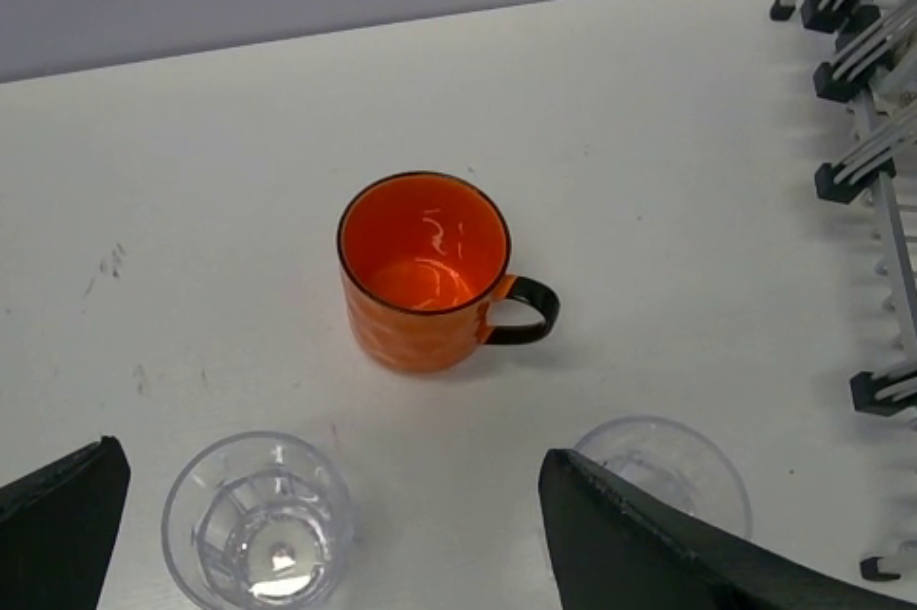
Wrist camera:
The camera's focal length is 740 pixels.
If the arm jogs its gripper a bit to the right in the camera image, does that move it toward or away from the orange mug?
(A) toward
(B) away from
(A)
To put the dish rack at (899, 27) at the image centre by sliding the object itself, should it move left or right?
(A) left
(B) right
(A)
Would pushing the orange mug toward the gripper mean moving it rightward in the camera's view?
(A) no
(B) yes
(A)
